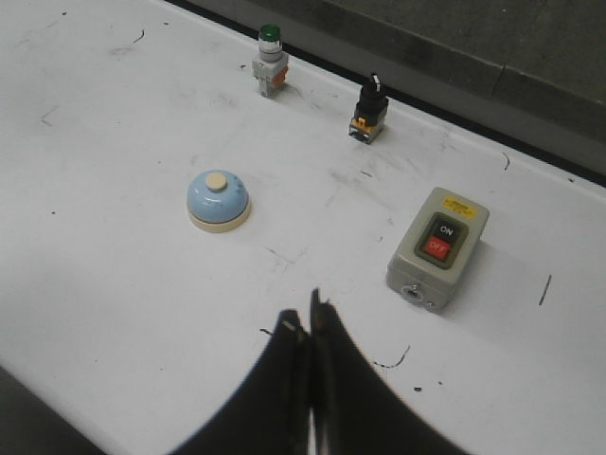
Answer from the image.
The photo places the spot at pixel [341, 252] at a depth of 45.0 centimeters.
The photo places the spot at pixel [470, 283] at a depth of 43.5 centimeters.
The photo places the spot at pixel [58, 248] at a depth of 43.6 centimeters.
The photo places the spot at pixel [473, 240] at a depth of 40.3 centimeters.
